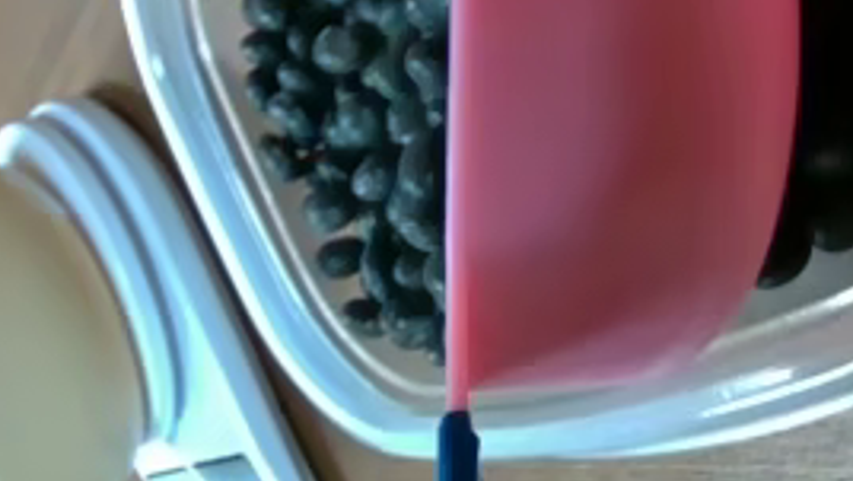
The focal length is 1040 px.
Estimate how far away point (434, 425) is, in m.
0.168
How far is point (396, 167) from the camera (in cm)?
17.1
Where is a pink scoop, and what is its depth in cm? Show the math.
Position in the image: (628, 27)
Endpoints: (453, 75), (797, 83)
Apparent size = √((797 - 453)² + (83 - 75)²) = 344 px
Actual size ≈ 3.6 cm
Depth = focal length · actual size / apparent size = 1040 · 3.6 / 344 = 10.9 cm
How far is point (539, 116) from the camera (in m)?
0.099
